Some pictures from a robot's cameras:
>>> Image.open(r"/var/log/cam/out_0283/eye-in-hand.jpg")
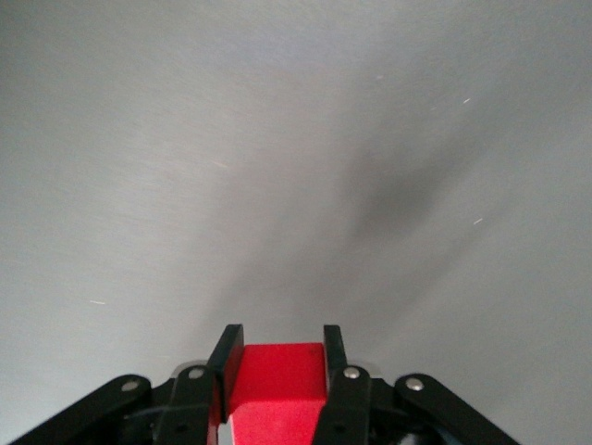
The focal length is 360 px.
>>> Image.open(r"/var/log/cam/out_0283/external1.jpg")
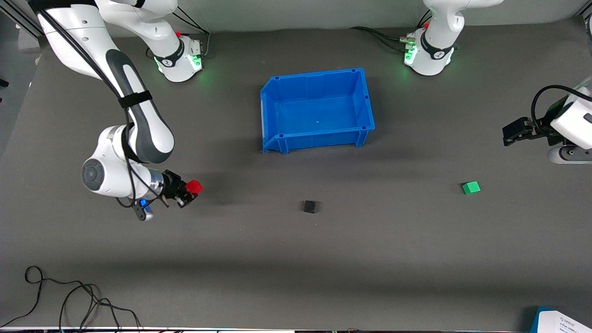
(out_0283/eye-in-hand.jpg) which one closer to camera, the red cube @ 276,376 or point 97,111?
The red cube @ 276,376.
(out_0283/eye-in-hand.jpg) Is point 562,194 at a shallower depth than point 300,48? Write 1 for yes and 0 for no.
0
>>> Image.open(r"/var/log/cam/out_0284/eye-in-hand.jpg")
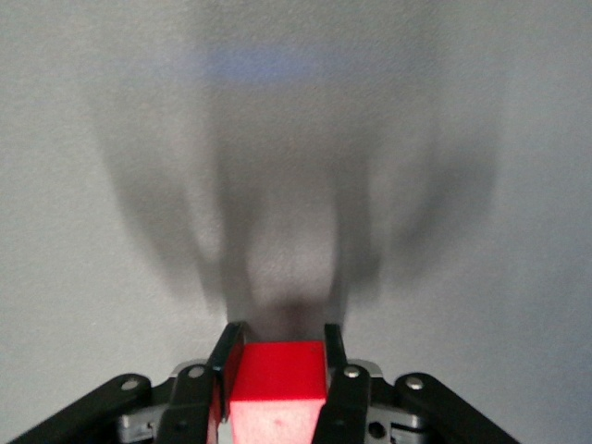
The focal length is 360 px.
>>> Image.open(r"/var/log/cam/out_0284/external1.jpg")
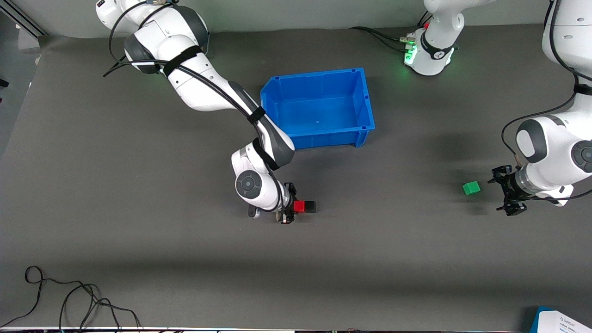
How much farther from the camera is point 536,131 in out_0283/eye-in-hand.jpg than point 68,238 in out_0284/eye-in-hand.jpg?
79 mm.
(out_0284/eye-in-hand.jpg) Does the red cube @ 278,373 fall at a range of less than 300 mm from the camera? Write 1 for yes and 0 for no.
1
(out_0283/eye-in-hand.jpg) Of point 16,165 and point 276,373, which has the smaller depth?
Point 276,373.
